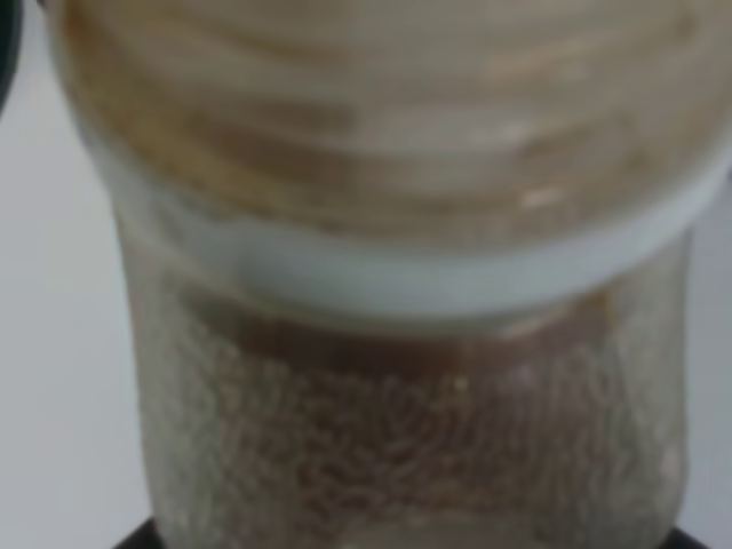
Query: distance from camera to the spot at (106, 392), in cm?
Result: Seen from the camera, the spot at (106, 392) lies at a depth of 21.6 cm.
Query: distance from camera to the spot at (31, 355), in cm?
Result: Seen from the camera, the spot at (31, 355) lies at a depth of 19.8 cm.
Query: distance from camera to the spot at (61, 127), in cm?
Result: Seen from the camera, the spot at (61, 127) lies at a depth of 18.9 cm.
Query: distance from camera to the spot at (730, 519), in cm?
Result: Seen from the camera, the spot at (730, 519) lies at a depth of 25.7 cm.
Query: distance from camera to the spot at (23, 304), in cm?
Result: Seen from the camera, the spot at (23, 304) lies at a depth of 19.3 cm.
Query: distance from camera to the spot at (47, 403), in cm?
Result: Seen from the camera, the spot at (47, 403) lies at a depth of 20.4 cm.
